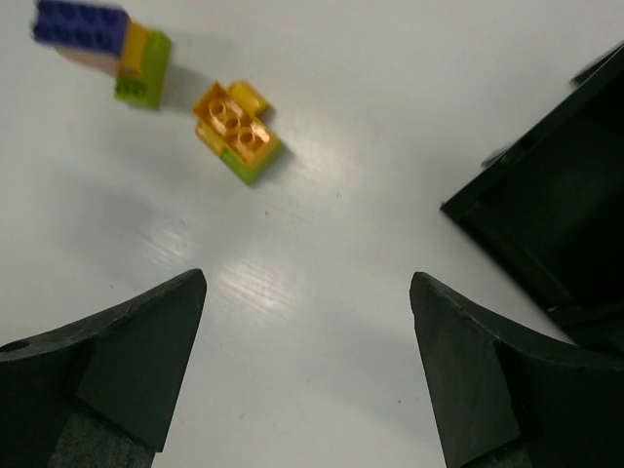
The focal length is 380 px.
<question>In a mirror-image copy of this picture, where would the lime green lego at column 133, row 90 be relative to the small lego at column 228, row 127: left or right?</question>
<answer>right</answer>
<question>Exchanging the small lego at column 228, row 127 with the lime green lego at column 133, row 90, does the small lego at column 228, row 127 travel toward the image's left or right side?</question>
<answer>left</answer>
